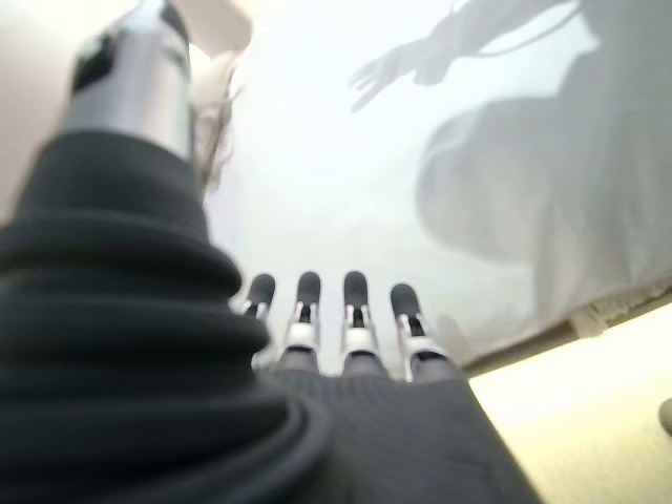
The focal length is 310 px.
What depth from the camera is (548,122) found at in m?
0.263

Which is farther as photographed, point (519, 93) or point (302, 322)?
point (519, 93)

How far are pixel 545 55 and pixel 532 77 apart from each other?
18 mm

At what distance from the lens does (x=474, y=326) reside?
1.192 feet

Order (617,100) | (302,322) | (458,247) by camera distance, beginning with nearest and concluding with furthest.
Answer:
1. (302,322)
2. (617,100)
3. (458,247)

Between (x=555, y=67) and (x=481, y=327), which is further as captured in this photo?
(x=481, y=327)

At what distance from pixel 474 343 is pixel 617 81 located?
28.4 cm

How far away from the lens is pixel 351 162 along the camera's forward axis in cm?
41.7

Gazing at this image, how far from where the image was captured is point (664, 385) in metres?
0.411

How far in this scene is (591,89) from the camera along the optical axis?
0.242 meters

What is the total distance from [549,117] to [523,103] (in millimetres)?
25

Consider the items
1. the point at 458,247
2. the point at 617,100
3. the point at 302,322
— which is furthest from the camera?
the point at 458,247

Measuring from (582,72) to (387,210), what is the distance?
8.00 inches

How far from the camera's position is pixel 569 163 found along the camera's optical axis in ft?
0.847

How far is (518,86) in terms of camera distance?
0.275 m

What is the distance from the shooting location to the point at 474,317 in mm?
359

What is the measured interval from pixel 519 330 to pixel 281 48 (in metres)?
0.584

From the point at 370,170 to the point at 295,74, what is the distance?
0.262m

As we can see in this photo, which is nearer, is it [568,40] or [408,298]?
[408,298]

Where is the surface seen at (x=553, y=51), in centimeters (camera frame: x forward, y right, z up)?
(25.6, 20.4, 17.1)

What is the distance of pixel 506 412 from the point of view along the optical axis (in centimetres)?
53.9

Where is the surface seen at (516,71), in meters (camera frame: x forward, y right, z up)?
(0.276, 0.185, 0.165)

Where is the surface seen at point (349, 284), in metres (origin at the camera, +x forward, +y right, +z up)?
(0.169, 0.022, -0.015)
